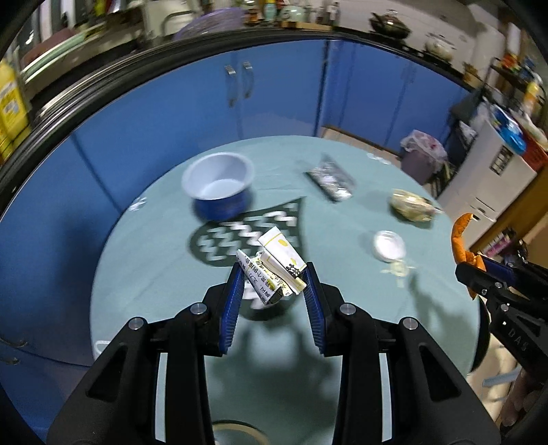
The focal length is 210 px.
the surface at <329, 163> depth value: 0.299 m
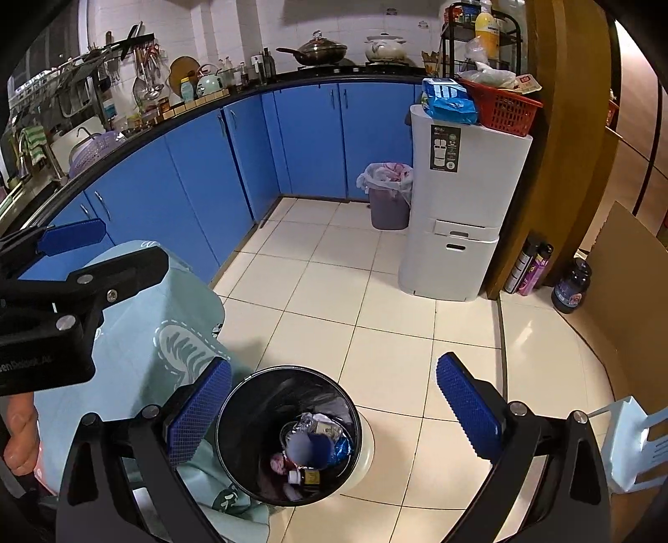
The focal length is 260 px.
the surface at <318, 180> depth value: 1.471 m
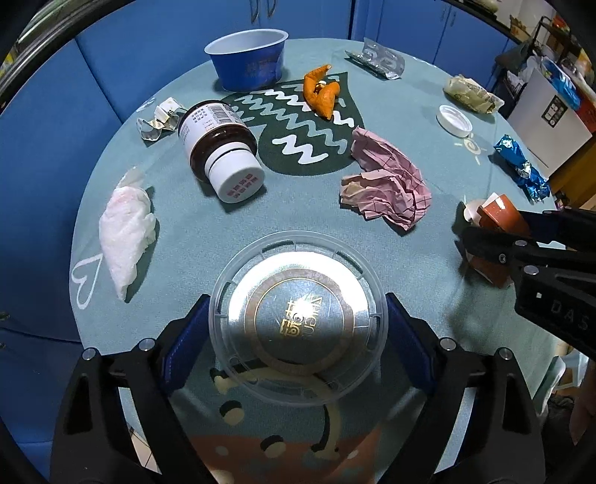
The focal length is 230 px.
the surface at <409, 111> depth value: 0.182 m
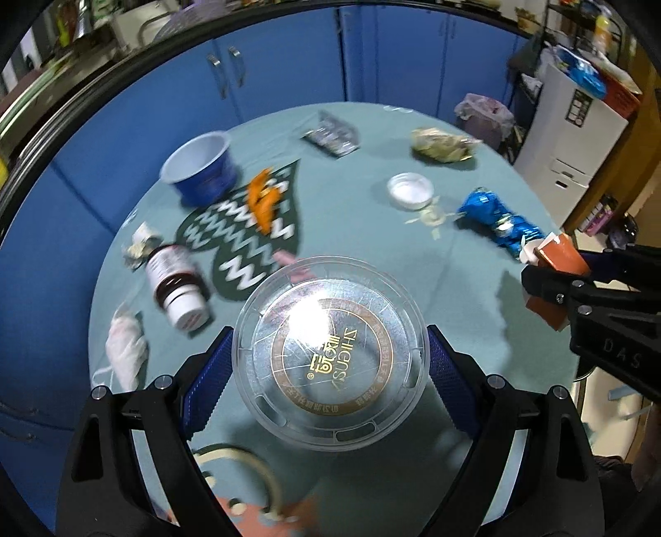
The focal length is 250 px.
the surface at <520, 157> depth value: 0.782 m
